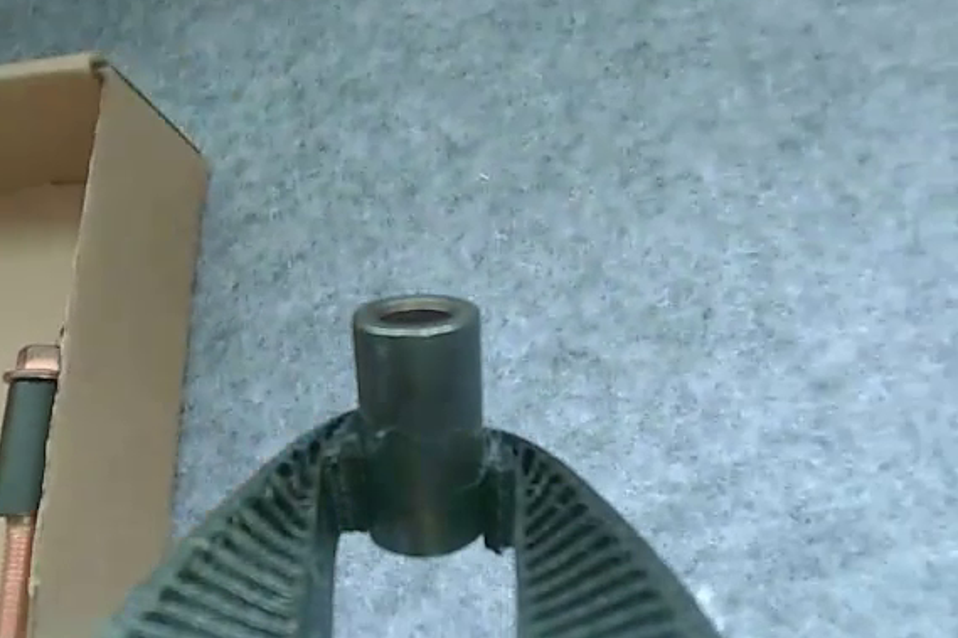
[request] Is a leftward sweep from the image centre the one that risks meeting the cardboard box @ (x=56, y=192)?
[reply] yes
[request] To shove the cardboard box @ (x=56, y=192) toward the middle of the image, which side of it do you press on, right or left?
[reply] left
